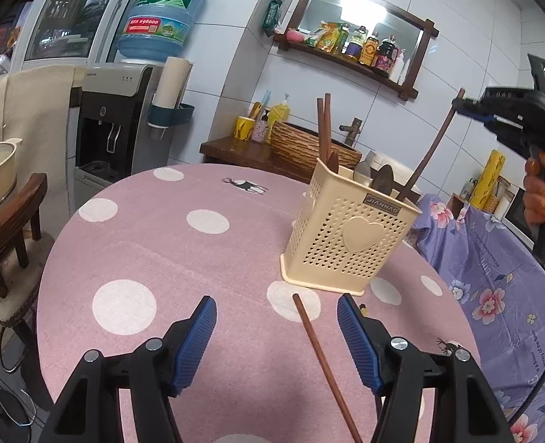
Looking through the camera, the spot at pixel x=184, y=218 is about 13.6 inches away.
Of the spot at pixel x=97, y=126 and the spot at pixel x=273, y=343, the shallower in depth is the spot at pixel x=273, y=343.
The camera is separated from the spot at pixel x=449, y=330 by 11.8 inches.
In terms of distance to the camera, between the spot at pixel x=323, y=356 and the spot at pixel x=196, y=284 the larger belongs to the spot at pixel x=196, y=284.
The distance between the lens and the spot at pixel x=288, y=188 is 24.5 inches.
